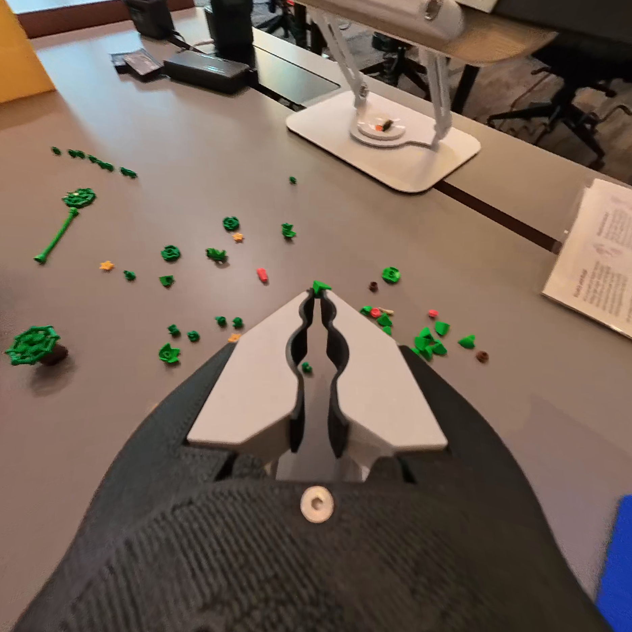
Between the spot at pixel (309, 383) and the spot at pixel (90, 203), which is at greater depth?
the spot at pixel (90, 203)
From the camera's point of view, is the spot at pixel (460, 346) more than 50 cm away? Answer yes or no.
no
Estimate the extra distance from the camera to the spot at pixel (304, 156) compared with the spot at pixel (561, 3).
18.9 cm
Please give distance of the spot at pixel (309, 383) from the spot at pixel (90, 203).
29.8 cm
